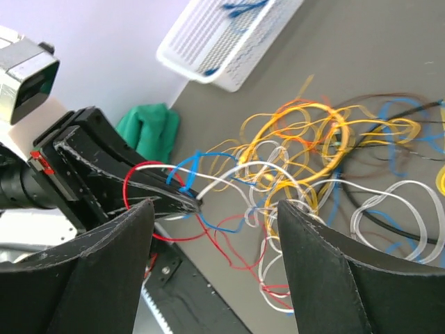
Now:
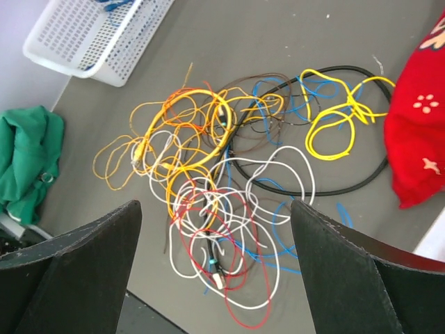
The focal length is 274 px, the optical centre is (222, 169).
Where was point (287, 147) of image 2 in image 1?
[413, 182]
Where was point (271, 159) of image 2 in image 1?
[389, 191]
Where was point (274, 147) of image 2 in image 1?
[396, 178]
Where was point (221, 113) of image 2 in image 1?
[336, 132]
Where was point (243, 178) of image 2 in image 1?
[352, 206]
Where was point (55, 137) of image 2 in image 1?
[171, 133]
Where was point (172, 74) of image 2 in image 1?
[287, 84]
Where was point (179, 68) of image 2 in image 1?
[296, 78]
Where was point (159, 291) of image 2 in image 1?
[244, 299]
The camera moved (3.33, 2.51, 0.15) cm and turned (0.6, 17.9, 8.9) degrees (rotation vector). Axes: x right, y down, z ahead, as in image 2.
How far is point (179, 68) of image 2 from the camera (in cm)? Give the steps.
Match in image 1: (296, 78)
Lens distortion: small
Without the rotation = (296, 78) rotated by (-0.6, -17.9, -8.9) degrees = (195, 80)
Shift in x = 195 − 179 = 16 px
Pixels from centre = 195 − 222 = -27 px
Depth = (focal length × move right − pixels from centre × move ahead) ÷ shift = (274 × 3.33 − (-27) × 0.15) ÷ 16 = (912.42 − (-4.05)) ÷ 16 = 916.47 ÷ 16 = 57.3 cm
